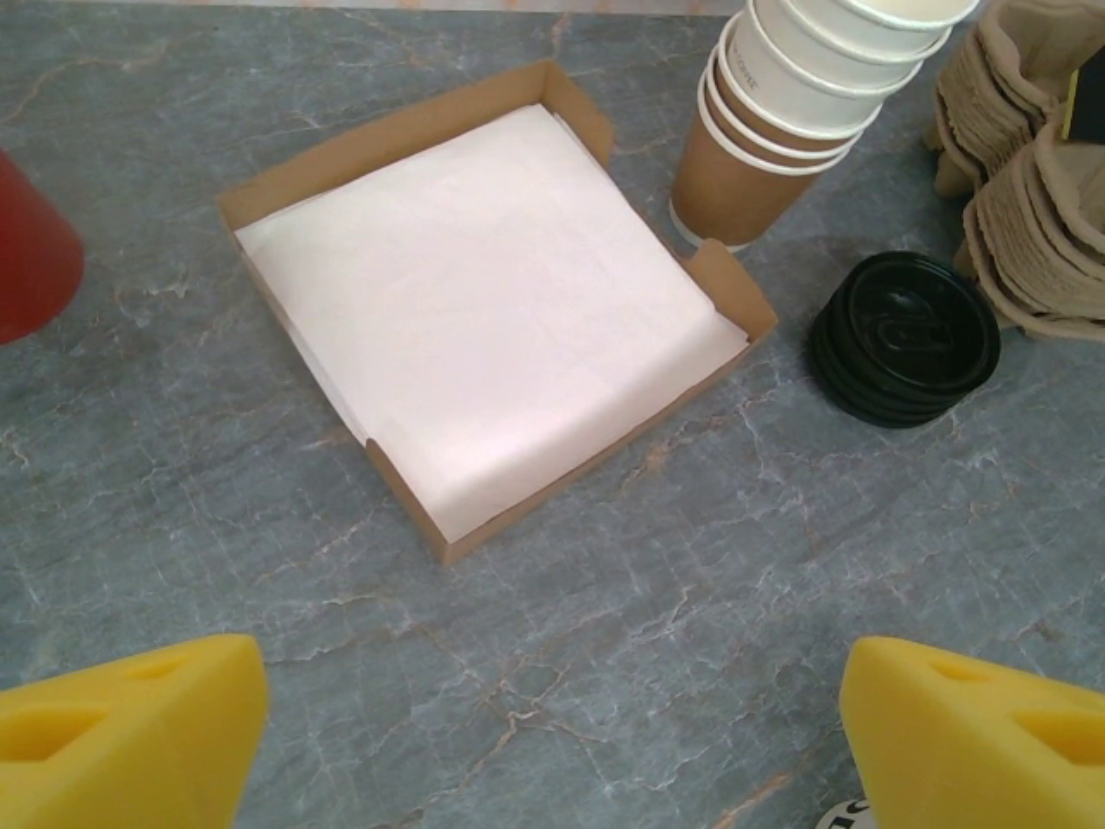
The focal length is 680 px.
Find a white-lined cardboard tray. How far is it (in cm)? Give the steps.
Pixel: (732, 287)
Endpoints: (385, 117), (615, 447)
Apparent size = √((615 - 385)² + (447 - 117)²) = 402 px
Physical size ≈ 21.4 cm
Depth = focal length × physical size / apparent size = 680 × 21.4 / 402 = 36.2 cm
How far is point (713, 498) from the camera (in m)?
0.37
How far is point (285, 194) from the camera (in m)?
0.35
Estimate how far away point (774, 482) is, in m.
0.38
